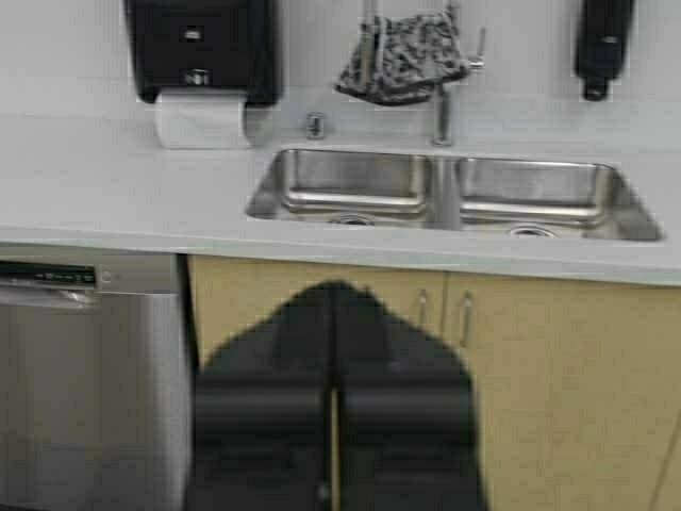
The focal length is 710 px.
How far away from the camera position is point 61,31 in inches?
61.17

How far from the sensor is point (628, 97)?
1.486 metres

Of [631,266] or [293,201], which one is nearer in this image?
[631,266]

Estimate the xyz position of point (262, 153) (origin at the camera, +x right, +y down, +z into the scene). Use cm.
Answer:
(-16.6, -25.4, 147.1)

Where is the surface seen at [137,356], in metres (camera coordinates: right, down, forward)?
(-0.372, 0.146, 1.286)

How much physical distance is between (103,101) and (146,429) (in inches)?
29.95

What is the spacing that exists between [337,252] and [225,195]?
0.941 feet

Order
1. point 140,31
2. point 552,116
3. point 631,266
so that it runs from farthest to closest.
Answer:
1. point 552,116
2. point 140,31
3. point 631,266

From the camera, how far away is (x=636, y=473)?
1.296 m

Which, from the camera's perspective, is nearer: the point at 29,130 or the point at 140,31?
the point at 140,31

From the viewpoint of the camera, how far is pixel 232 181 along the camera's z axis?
1335 mm

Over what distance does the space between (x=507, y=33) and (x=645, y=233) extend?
51.8cm

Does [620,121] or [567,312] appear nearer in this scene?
[567,312]

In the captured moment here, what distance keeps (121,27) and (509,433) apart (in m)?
1.166

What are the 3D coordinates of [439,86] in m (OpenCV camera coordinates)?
(0.200, -0.387, 1.446)

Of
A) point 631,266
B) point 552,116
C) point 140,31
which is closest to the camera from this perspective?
point 631,266

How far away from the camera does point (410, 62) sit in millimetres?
1371

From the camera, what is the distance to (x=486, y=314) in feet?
3.830

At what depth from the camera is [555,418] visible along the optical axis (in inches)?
49.65

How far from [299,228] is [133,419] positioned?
53.2 centimetres

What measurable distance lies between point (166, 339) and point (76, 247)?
0.731 feet

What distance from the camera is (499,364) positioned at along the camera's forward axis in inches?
47.91

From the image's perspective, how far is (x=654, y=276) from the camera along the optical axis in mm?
1073
